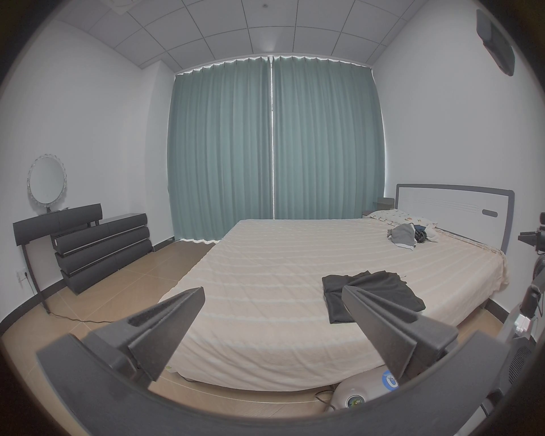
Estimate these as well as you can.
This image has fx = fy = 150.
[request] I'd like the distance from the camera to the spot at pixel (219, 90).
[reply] 170.1 cm
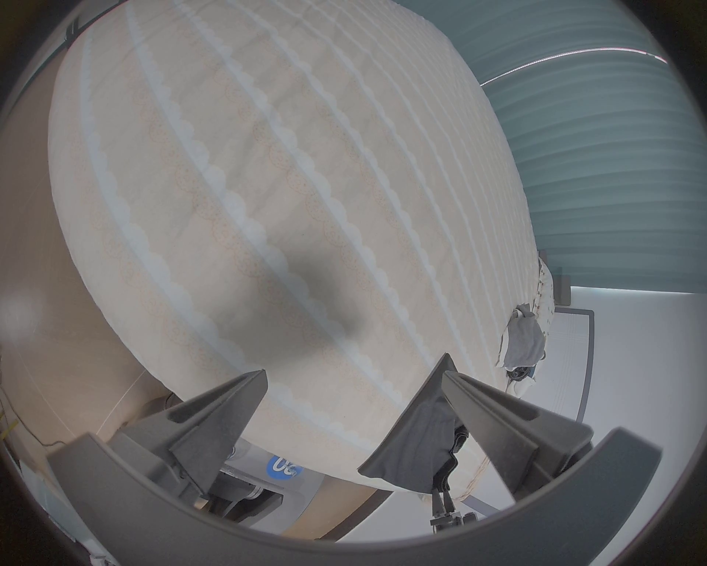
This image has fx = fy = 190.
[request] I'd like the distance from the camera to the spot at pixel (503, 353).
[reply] 47.4 cm
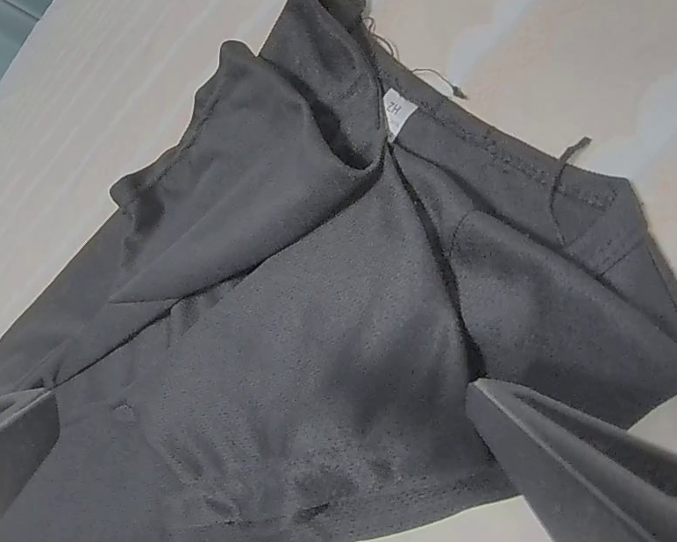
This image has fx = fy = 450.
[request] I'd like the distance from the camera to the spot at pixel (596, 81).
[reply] 13.4 cm
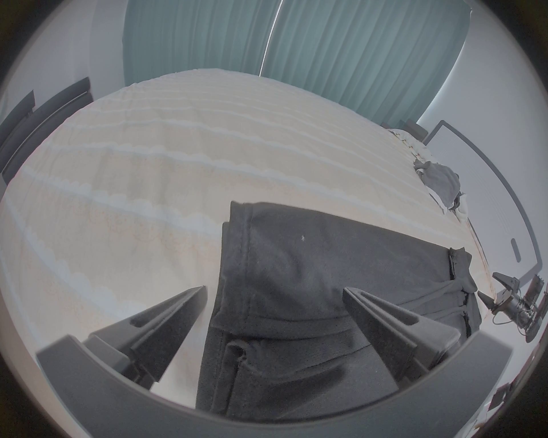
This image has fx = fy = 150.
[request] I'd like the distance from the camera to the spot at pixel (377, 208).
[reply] 19.0 cm
